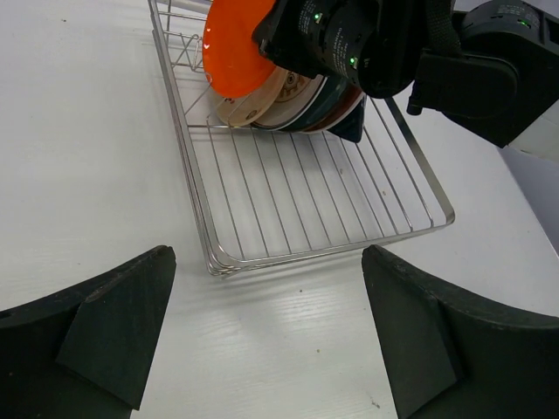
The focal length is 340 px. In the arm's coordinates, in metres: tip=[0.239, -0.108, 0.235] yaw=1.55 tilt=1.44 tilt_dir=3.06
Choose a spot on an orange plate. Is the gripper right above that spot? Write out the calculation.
Orange plate: at (234, 44)
Where the gripper would land: (186, 342)
Offset right in the picture: about -0.006 m (measured parallel to the ground, though from here the point appears right of the landing spot)
Offset up in the picture: about 0.302 m
Picture right, in the arm's axes = (cos(yaw), sin(yaw)) = (cos(1.55), sin(1.55)) = (0.021, 1.000)
Picture up, in the arm's axes = (-sin(yaw), cos(yaw)) = (-1.000, 0.021)
Move = offset right * picture right + offset up * picture up = -0.006 * (0.021, 1.000) + 0.302 * (-1.000, 0.021) = (-0.302, 0.000) m
Target = tip + move = (0.239, -0.108) + (-0.302, 0.000) = (-0.063, -0.108) m
Distance to move = sqrt((-0.302)^2 + 0.000^2) = 0.302 m
Lined up (within 0.02 m)? 0.302 >= 0.02, so no
